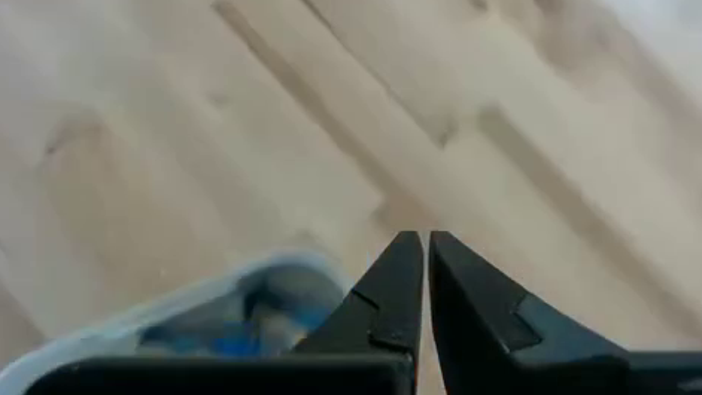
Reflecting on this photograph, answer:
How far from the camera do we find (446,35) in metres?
0.295

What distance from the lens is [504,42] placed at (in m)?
0.294

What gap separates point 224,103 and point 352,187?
9.0 centimetres

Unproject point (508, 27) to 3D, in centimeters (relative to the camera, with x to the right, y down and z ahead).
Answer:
(10.0, -10.7, 29.6)

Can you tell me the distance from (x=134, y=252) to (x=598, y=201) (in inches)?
10.57

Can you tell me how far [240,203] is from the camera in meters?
0.282

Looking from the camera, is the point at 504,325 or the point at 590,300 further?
the point at 590,300

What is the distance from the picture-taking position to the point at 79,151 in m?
0.287

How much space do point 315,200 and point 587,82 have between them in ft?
0.604

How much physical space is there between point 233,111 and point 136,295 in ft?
0.379

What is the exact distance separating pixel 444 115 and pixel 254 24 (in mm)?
129

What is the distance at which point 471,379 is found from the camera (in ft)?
0.234

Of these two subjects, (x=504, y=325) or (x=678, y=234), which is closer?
(x=504, y=325)

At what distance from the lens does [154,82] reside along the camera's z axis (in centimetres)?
29.2

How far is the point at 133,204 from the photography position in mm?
282

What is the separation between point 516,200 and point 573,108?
7.0 centimetres

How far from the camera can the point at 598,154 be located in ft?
0.934

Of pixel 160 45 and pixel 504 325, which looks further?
pixel 160 45

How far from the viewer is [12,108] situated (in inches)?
11.43

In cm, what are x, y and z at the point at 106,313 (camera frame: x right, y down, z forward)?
(-13.1, 6.2, 27.5)

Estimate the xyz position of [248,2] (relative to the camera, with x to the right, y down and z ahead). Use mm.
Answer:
(-63, -120, 298)
